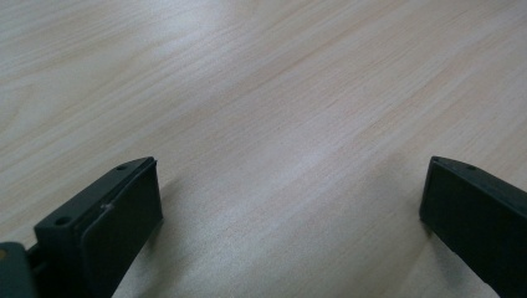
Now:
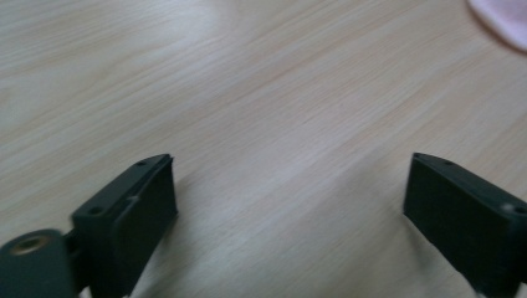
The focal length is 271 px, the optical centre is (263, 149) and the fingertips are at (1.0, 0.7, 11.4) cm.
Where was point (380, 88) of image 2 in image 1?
[402, 70]
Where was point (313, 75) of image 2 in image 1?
[331, 60]
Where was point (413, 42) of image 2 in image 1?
[435, 21]
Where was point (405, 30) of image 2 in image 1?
[427, 9]
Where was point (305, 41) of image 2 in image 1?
[322, 26]
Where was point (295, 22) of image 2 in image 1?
[311, 8]
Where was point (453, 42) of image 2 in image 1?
[478, 18]
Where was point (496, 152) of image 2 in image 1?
out of view
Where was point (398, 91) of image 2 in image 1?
[421, 72]
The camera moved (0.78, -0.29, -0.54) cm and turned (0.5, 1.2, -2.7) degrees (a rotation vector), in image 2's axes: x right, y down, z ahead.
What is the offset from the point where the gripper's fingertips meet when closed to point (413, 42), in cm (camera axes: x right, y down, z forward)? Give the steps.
Match in image 1: (435, 21)
Lens distortion: small
Corrected for the turn = (435, 21) rotated by (-0.5, -1.2, 2.7) degrees = (432, 33)
Shift in x = 432 - 413 = 19 px
Pixels from centre = 432 - 263 = 169 px
Depth = (focal length * move right - pixels from centre * move ahead) / shift = (271 * 0.78 - 169 * (-0.54)) / 19 = (211.38 - (-91.26)) / 19 = 302.64 / 19 = 15.9 cm
Right of the camera = (x - centre x) * depth / focal length = (413 - 263) * 15.9 / 271 = 8.8 cm
Down from the camera = (y - centre y) * depth / focal length = (42 - 149) * 15.9 / 271 = -6.3 cm
From the fingertips = (right, down, depth) - fingertips = (8.8, -6.3, 15.9) - (1.0, 0.7, 11.4) = (7.8, -7.0, 4.5) cm
Between the fingers? no
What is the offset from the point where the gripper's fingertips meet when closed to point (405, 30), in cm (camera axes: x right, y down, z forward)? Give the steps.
Match in image 1: (427, 9)
Lens distortion: small
Corrected for the turn = (427, 9) rotated by (-0.5, -1.2, 2.7) degrees = (425, 21)
Shift in x = 425 - 405 = 20 px
Pixels from centre = 425 - 263 = 162 px
Depth = (focal length * move right - pixels from centre * move ahead) / shift = (271 * 0.78 - 162 * (-0.54)) / 20 = (211.38 - (-87.48)) / 20 = 298.86 / 20 = 14.9 cm
Right of the camera = (x - centre x) * depth / focal length = (405 - 263) * 14.9 / 271 = 7.8 cm
Down from the camera = (y - centre y) * depth / focal length = (30 - 149) * 14.9 / 271 = -6.5 cm
From the fingertips = (right, down, depth) - fingertips = (7.8, -6.5, 14.9) - (1.0, 0.7, 11.4) = (6.8, -7.2, 3.5) cm
Between the fingers? no
